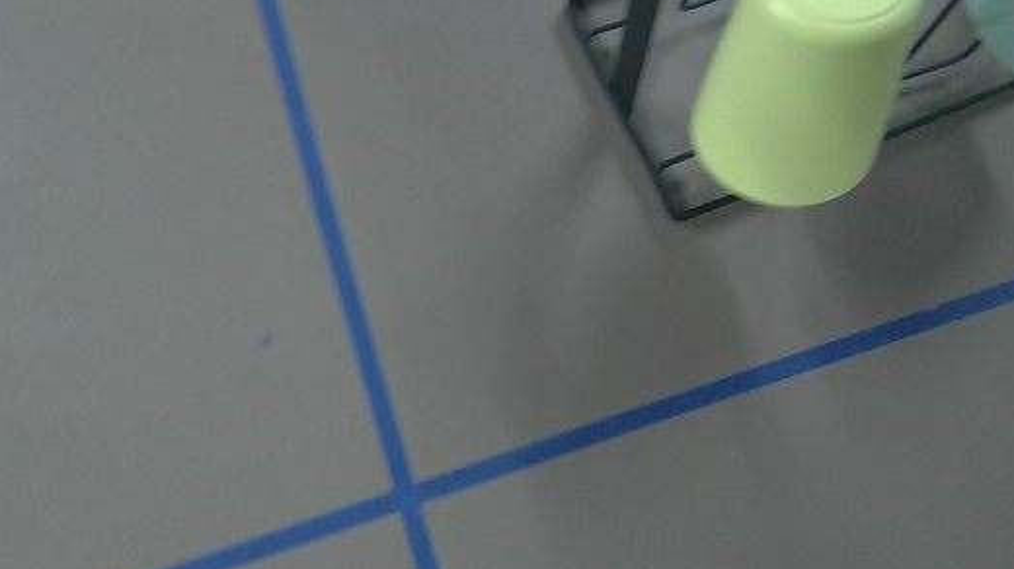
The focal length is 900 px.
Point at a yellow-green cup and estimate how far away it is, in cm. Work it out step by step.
Location: (804, 78)
Opposite edges: (725, 30), (895, 94)
Apparent size = √((895 - 725)² + (94 - 30)²) = 182 px
True size ≈ 6.3 cm
Distance = focal length · true size / apparent size = 900 · 6.3 / 182 = 31.2 cm
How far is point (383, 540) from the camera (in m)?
0.421
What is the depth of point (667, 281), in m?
0.446
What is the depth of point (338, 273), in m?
0.445
